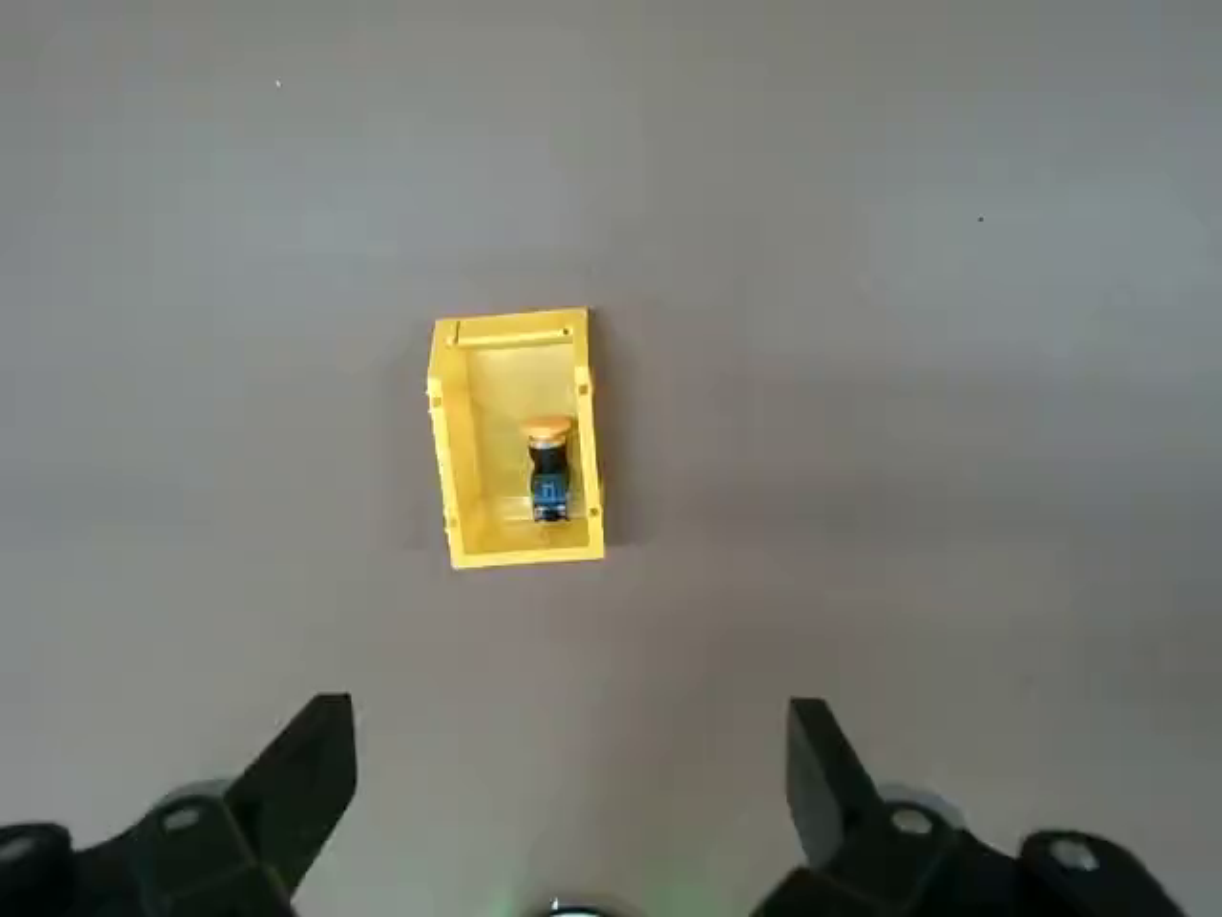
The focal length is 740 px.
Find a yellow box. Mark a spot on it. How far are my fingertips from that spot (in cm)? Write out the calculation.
Where the fingertips would meet: pixel (574, 709), depth ≈ 15.6 cm
Yellow box: pixel (459, 461), depth ≈ 55.6 cm
Ahead = object depth − fingertip depth = 55.6 − 15.6 = 40.0 cm
Right of the fingertips ≈ -10.8 cm
Down from the fingertips ≈ -5.6 cm
Straight-line distance = √(ahead² + right² + down²) = √(40.0² + (-10.8)² + (-5.6)²) = 41.8 cm
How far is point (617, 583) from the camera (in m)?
0.629
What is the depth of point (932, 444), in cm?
59.9
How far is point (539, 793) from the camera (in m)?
0.676
